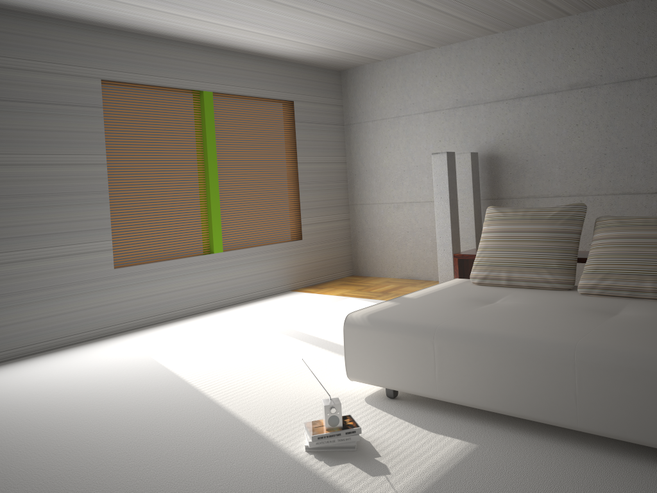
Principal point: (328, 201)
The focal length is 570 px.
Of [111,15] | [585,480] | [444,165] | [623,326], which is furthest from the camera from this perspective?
[444,165]

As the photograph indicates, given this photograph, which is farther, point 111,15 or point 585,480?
point 111,15

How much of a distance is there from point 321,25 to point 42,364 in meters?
4.31

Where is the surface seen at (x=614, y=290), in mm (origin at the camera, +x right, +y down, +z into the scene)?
(1857, 579, 3677)

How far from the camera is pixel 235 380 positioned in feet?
13.4

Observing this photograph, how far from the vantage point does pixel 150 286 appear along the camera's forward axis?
6.09 metres

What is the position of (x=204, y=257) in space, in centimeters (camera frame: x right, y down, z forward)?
(-145, 66, 664)

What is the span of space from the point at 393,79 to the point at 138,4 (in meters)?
3.90

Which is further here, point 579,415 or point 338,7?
point 338,7

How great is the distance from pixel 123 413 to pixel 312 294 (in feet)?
12.8

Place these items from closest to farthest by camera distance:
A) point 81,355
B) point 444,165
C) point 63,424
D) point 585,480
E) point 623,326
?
point 585,480, point 623,326, point 63,424, point 81,355, point 444,165

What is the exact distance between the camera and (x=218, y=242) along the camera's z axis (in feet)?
22.3

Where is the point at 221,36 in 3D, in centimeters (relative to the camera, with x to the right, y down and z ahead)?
(-121, -186, 641)

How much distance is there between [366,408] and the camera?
3.43m

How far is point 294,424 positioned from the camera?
3.26 metres

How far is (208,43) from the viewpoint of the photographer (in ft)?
22.0

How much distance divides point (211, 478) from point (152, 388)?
1531 mm

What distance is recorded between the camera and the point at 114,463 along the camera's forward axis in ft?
9.56

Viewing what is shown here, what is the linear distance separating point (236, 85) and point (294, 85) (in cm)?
105

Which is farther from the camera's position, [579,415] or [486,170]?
[486,170]

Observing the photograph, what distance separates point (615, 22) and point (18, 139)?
6169 millimetres

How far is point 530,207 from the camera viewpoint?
687cm

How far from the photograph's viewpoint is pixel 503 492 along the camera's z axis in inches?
95.3
